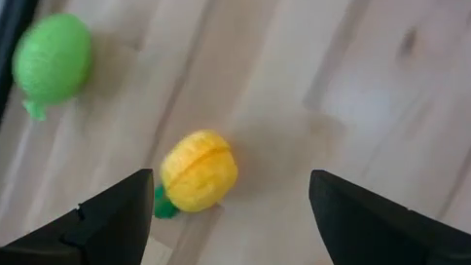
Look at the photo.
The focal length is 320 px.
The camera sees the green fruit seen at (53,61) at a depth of 21.7 cm.
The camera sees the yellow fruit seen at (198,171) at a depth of 20.5 cm.
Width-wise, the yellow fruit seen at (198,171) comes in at 5.5 cm.
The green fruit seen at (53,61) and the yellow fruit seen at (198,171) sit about 12.5 cm from each other.
